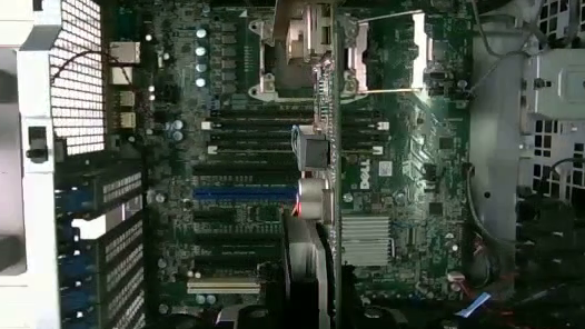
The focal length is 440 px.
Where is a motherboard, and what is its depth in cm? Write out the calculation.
Position in the image: (210, 101)
Edge pixels: (116, 132), (468, 132)
Span in the image = 468 - 116 = 352 px
Actual span ≈ 30.4 cm
Distance = focal length · actual span / span in the image = 440 · 30.4 / 352 = 38.0 cm
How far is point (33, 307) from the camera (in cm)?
23.8
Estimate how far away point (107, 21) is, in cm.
35.0
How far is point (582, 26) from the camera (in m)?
0.336
